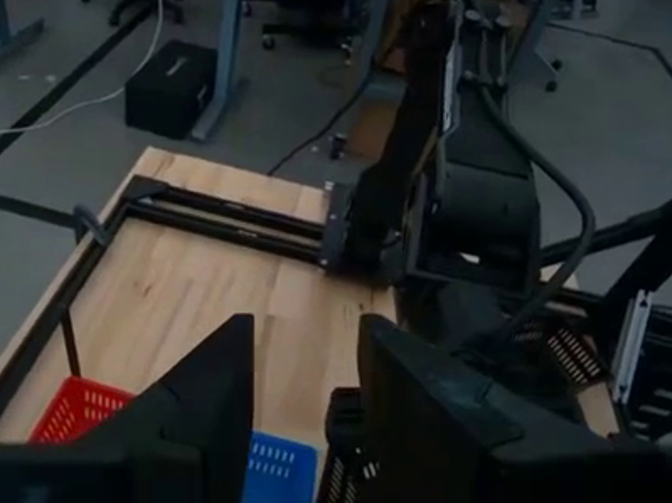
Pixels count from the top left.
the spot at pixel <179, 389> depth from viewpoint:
7.1 cm
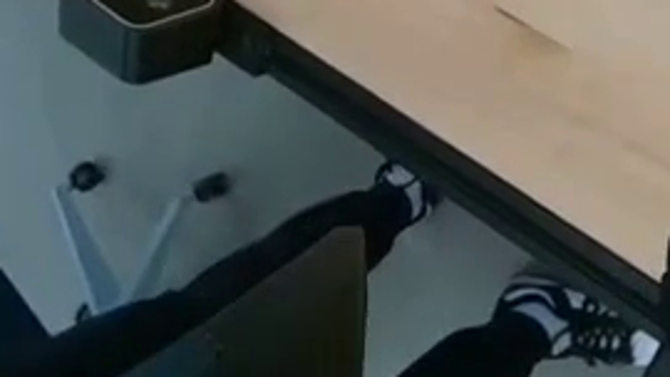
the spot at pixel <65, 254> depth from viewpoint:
204.0 cm
